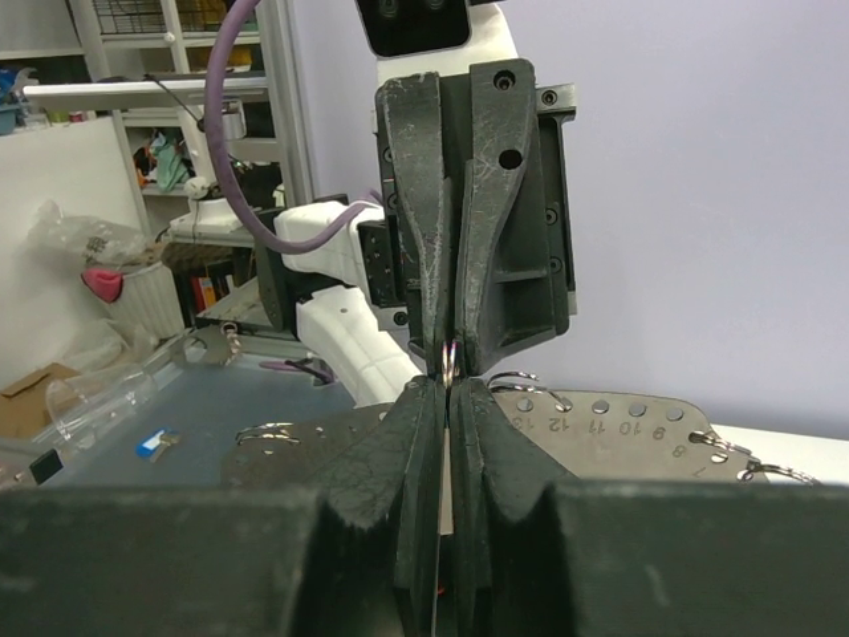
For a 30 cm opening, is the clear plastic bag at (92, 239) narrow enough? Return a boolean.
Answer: True
